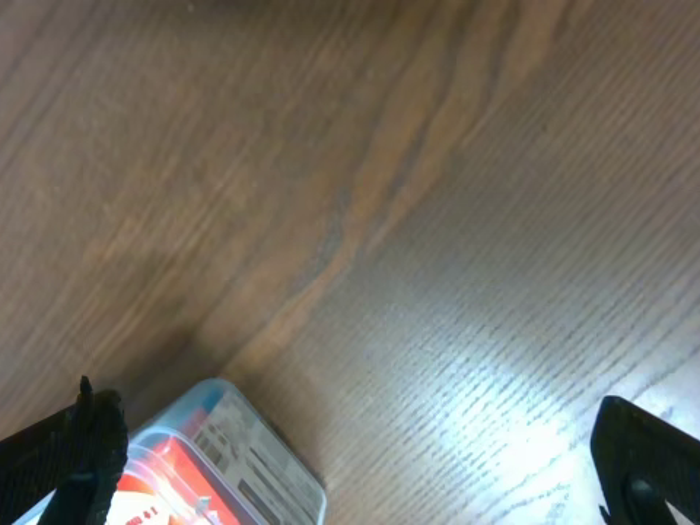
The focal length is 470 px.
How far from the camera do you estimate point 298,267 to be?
26.8cm

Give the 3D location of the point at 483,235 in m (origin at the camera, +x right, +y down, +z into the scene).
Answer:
(0.071, -0.014, 0.250)

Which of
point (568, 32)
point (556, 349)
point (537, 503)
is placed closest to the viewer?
point (568, 32)

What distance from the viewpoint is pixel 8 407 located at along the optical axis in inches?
12.45

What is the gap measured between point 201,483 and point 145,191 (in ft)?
0.521

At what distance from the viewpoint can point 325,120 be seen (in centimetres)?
24.8

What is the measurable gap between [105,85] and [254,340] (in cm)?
16.4

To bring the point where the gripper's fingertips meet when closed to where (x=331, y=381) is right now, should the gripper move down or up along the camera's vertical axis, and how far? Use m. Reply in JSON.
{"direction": "down", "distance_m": 0.036}

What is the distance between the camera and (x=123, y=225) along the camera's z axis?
0.277m

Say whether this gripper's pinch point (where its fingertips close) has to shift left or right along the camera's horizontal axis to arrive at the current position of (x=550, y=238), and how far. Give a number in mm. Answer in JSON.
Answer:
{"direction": "right", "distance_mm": 103}

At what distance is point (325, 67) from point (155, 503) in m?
0.235

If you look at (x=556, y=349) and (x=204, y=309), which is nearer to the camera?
(x=556, y=349)

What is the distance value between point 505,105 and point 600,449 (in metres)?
0.185

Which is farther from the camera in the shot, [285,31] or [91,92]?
[91,92]

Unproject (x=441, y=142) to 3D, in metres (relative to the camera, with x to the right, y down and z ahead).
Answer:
(0.047, -0.062, 0.243)

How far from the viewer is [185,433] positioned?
23.1cm

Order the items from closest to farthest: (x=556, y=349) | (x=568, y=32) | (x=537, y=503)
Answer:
1. (x=568, y=32)
2. (x=556, y=349)
3. (x=537, y=503)

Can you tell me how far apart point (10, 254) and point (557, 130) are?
32.2 centimetres

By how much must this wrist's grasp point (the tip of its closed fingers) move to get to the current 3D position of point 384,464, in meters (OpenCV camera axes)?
(0.019, 0.088, 0.192)

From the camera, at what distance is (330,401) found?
11.15 inches

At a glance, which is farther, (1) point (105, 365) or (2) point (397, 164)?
(1) point (105, 365)

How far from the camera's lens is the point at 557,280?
0.250 meters

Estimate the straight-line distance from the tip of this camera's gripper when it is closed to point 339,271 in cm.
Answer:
17.3

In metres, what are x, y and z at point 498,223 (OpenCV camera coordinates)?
(0.078, -0.020, 0.247)

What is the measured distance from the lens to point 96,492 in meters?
0.086

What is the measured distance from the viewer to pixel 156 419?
24.1 centimetres

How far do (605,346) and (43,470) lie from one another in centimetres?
26.0
